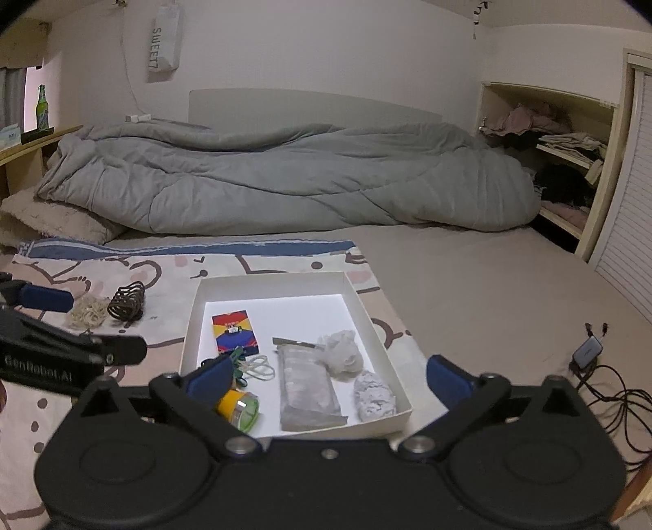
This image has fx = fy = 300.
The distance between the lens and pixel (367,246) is 800 mm.
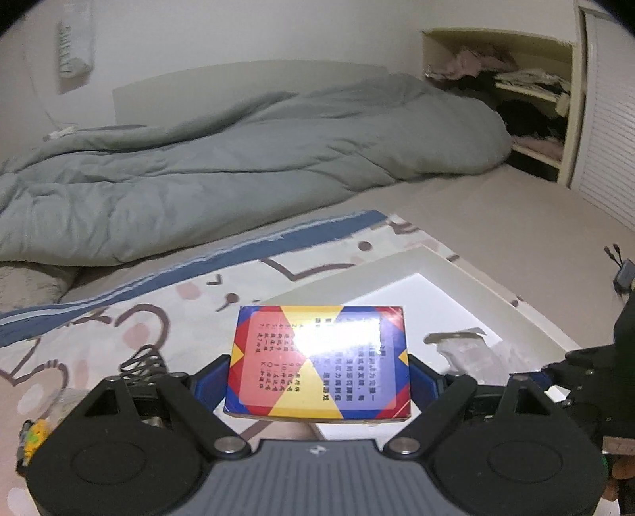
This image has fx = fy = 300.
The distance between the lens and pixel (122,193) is 515 mm.
